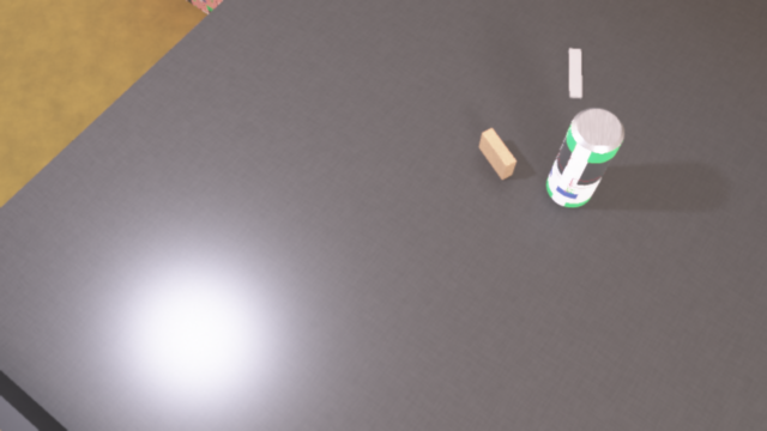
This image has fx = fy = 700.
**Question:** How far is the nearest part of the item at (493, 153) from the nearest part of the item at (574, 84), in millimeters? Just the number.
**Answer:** 125

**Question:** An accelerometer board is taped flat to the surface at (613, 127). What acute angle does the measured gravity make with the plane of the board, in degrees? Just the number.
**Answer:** 89

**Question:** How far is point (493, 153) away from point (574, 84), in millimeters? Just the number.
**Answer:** 161

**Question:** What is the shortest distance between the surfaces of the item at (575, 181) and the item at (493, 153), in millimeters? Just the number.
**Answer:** 41

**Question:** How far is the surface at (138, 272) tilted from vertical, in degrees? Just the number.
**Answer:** 90

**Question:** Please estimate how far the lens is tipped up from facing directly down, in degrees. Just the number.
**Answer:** 25

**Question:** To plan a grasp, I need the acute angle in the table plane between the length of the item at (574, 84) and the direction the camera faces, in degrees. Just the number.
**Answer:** 7

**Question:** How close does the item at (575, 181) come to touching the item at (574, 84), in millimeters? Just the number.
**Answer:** 103

